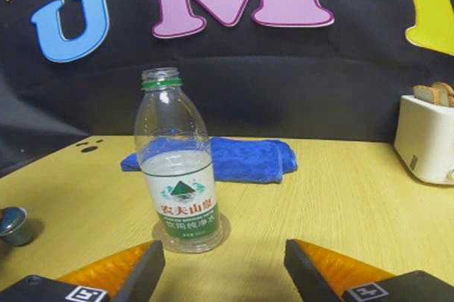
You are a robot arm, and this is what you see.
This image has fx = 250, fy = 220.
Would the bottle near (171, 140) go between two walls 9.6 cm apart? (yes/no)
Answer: yes
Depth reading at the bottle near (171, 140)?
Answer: 19.1 cm
